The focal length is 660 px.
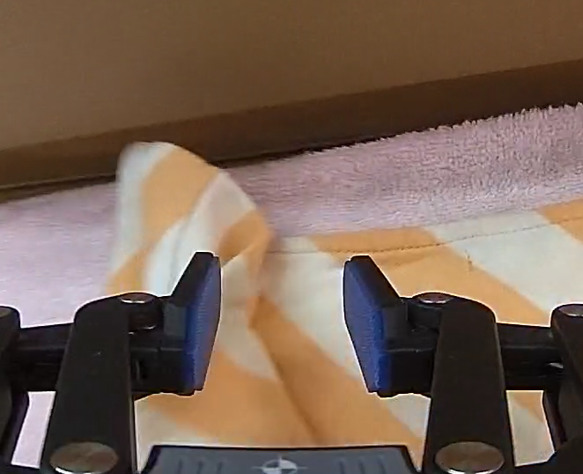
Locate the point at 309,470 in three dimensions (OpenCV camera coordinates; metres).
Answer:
(0.002, 0.022, 0.059)

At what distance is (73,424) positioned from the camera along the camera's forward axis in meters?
0.067

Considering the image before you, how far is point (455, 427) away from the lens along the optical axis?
68 millimetres

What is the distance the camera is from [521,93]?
21.3cm

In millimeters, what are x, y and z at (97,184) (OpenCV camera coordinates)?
(-85, -21, 280)

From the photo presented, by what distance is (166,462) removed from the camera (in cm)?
6.0

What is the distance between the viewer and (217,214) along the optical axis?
18.7cm

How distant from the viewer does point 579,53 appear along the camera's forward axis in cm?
19.4

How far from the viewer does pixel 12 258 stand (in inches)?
10.56

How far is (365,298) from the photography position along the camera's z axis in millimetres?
119

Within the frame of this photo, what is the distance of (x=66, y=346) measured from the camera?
0.283 ft
